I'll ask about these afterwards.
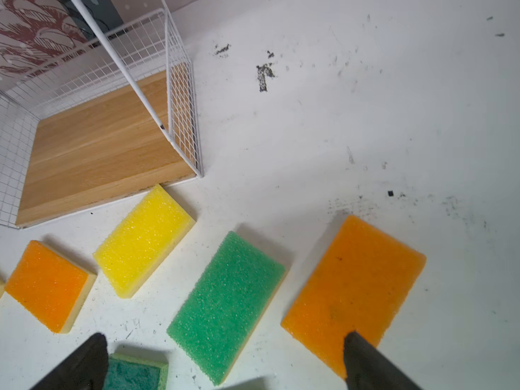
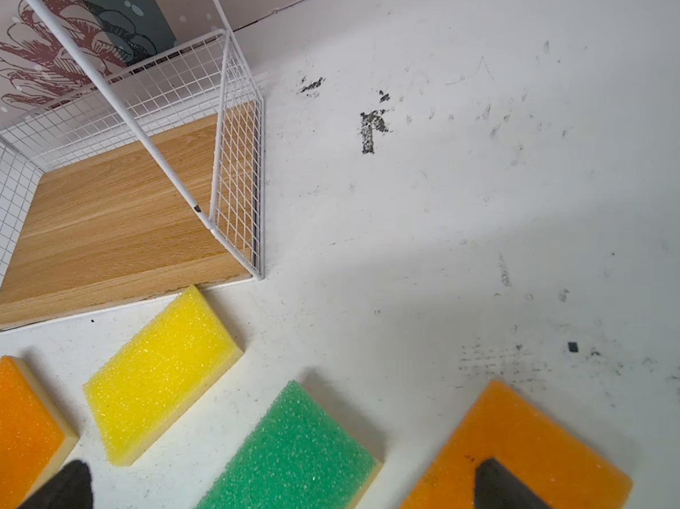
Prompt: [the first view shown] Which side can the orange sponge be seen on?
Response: right

